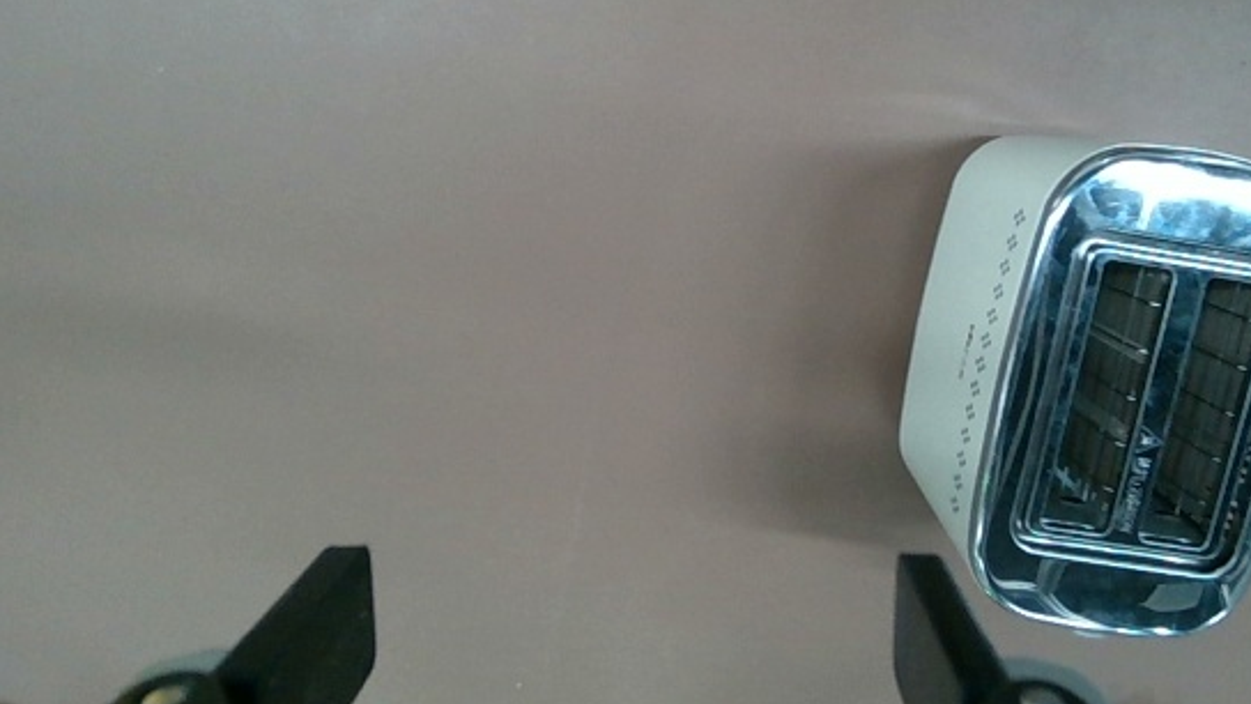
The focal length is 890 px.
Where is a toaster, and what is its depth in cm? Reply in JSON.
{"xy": [1125, 302], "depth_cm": 45.5}
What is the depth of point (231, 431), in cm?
61.7
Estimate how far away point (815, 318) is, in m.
0.611
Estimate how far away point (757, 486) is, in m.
0.630
